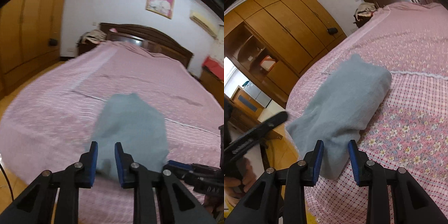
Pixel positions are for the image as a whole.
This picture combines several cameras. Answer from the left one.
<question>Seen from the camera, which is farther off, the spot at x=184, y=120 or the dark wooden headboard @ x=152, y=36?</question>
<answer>the dark wooden headboard @ x=152, y=36</answer>
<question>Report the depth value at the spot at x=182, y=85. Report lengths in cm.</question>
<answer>64.5cm</answer>
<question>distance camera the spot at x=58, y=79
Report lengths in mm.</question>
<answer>362mm</answer>
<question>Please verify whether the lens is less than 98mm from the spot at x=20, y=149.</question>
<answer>no</answer>
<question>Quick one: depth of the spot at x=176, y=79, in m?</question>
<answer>0.743m</answer>
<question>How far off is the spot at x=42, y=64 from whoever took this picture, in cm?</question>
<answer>153.2cm</answer>
